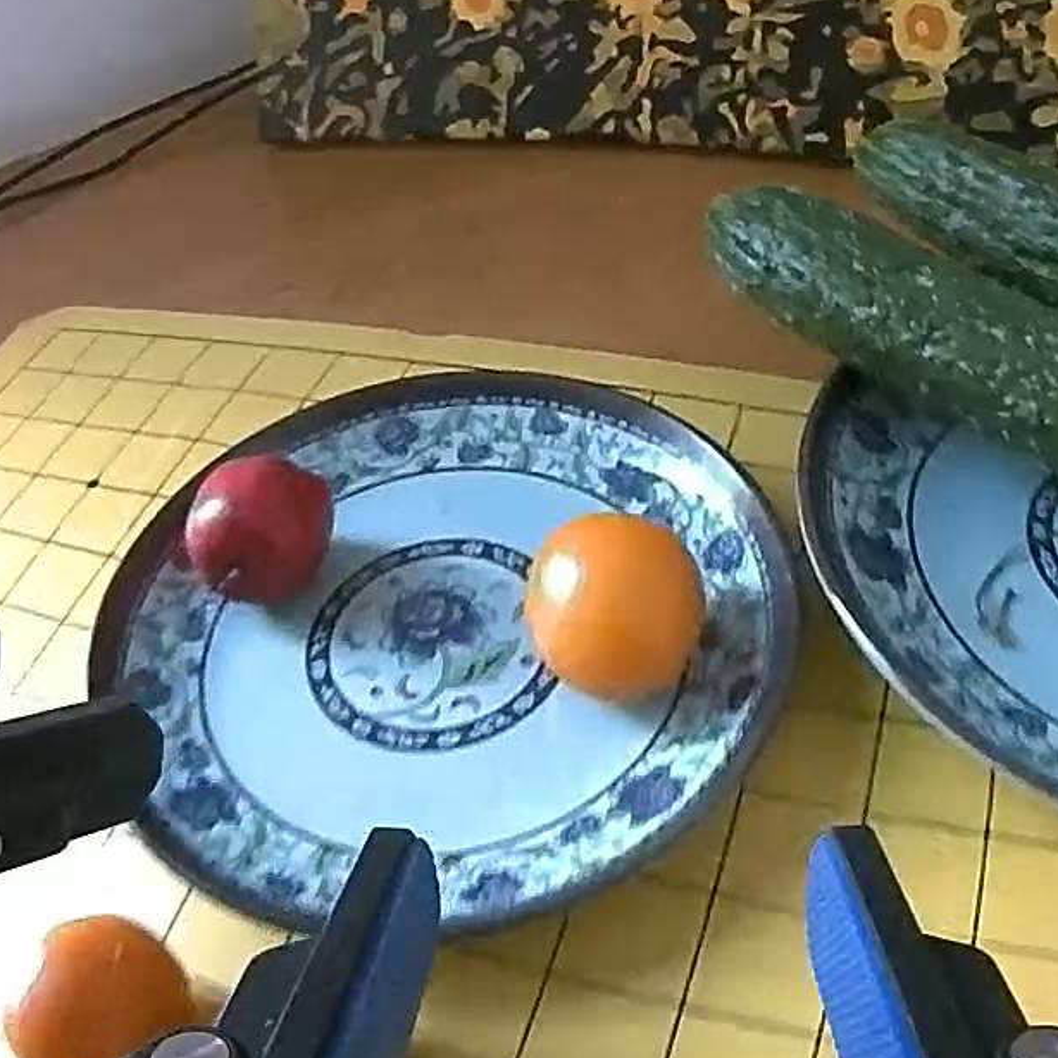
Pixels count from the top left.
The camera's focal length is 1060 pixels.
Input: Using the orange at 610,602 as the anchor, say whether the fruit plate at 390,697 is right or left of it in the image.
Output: left
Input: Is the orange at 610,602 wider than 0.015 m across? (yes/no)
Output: Yes
